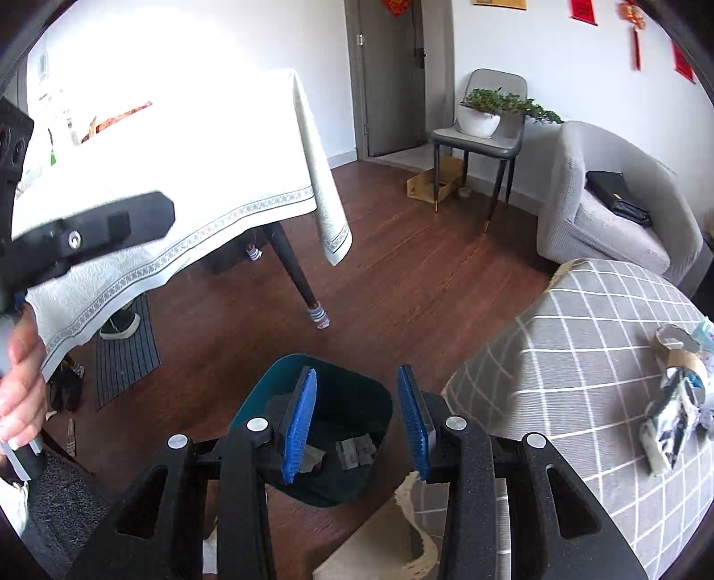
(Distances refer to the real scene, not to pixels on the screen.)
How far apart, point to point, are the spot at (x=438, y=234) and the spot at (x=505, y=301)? 48.3 cm
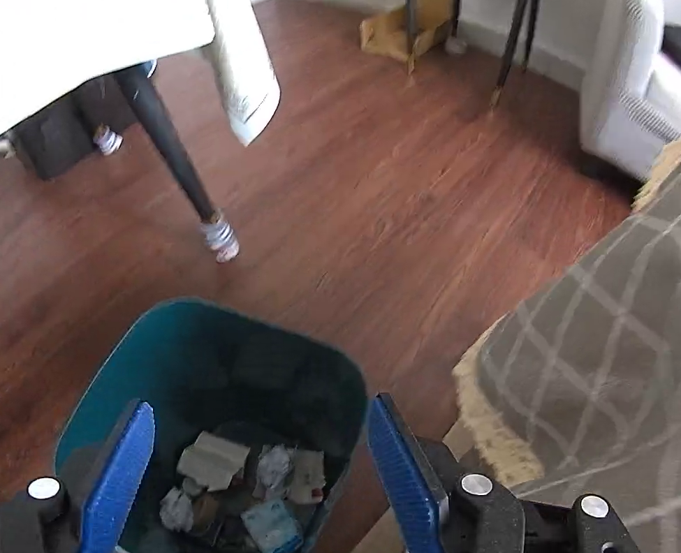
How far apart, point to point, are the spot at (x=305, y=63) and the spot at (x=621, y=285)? 137.2 cm
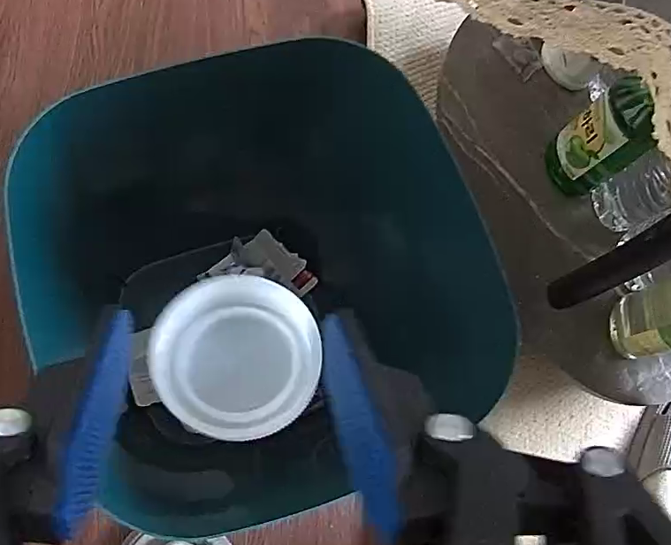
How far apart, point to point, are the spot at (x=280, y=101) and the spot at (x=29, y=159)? 15.7 cm
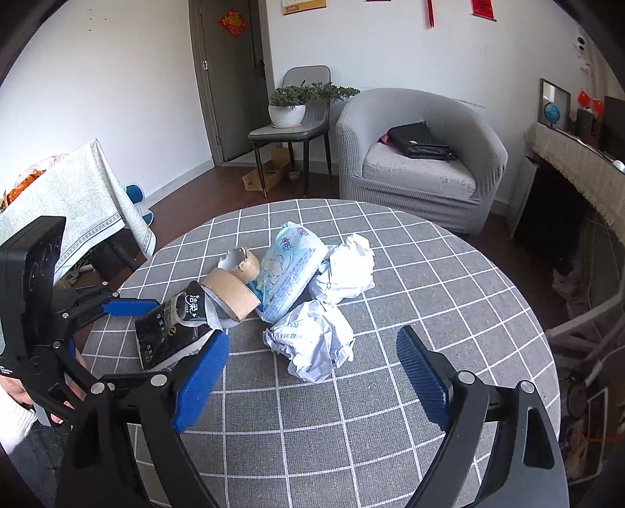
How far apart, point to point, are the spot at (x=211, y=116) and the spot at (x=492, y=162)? 230.7 cm
